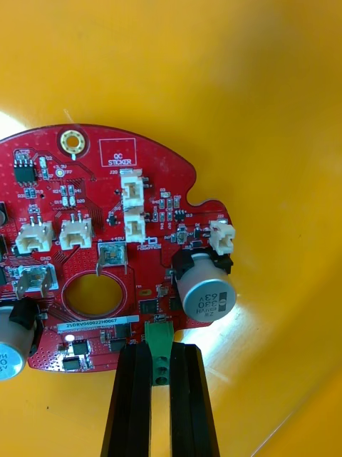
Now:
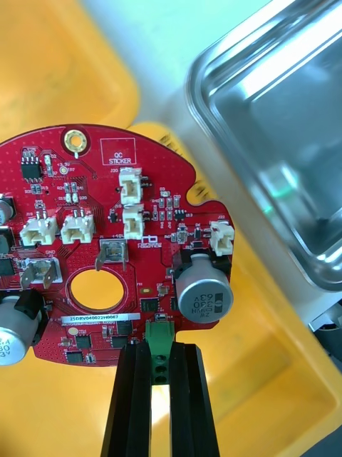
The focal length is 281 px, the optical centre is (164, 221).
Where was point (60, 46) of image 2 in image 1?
out of view
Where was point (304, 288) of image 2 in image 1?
out of view
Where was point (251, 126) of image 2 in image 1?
out of view
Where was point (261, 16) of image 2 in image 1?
out of view
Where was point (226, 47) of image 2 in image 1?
out of view
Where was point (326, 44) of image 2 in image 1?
out of view
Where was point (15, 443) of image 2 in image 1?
out of view
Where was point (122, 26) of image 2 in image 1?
out of view
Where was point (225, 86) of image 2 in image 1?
out of view
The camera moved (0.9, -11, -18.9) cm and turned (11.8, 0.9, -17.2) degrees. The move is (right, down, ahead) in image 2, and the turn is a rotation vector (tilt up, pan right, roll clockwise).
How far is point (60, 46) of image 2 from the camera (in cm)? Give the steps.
Same point in image 1: out of view, so can't triangulate
Depth by eye ≈ 24.6 cm
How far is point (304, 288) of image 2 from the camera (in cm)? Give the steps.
Same point in image 1: out of view, so can't triangulate
Depth by eye ≈ 29.4 cm
